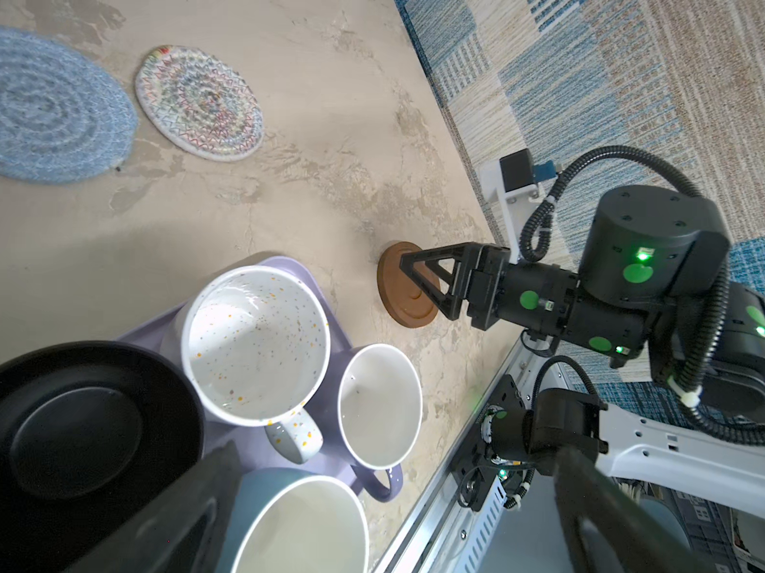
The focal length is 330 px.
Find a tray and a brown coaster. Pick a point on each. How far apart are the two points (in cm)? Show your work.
Tray: pixel (257, 453), depth ~ 26.8 cm
Brown coaster: pixel (409, 305), depth ~ 41.9 cm
Gap across the image ~ 16.7 cm
Depth gap = 41.9 - 26.8 = 15.1 cm
Distance = sqrt(gap across the image**2 + depth gap**2) = sqrt(16.7**2 + 15.1**2) = 22.5 cm
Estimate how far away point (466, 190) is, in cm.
61.3
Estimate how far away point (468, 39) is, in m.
0.605
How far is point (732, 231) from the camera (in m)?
0.474
